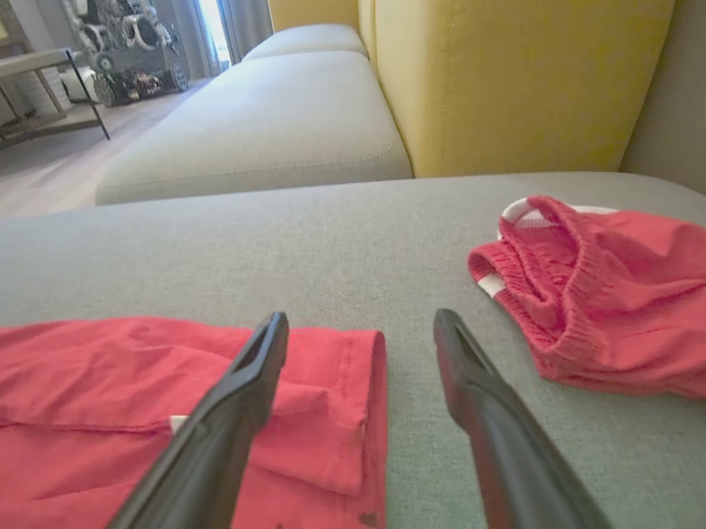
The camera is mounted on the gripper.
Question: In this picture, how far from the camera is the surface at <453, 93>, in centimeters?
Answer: roughly 50.4 cm

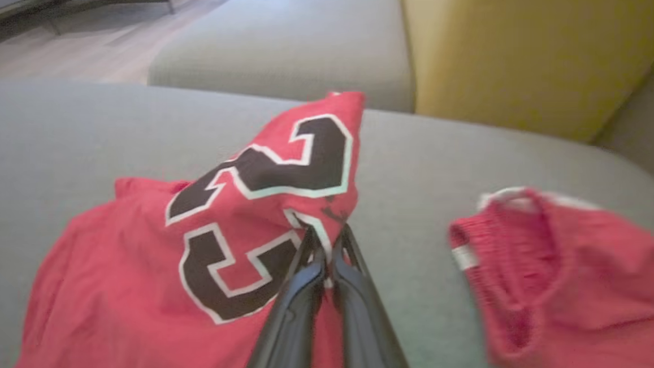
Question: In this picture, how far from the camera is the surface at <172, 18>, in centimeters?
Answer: roughly 194.5 cm

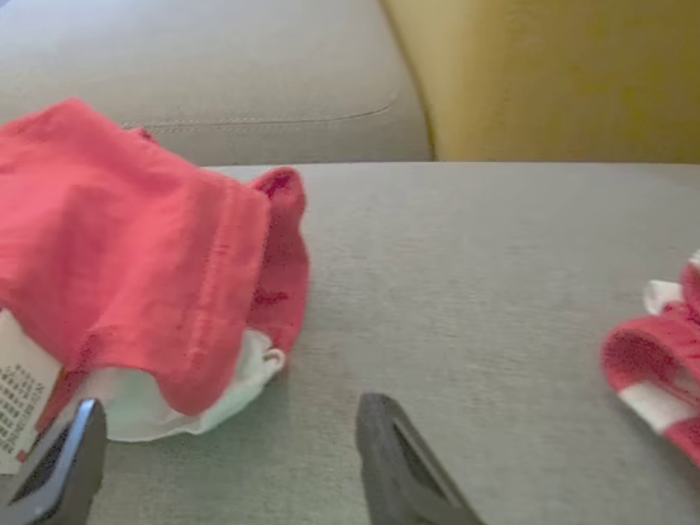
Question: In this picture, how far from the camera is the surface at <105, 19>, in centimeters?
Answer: roughly 72.0 cm

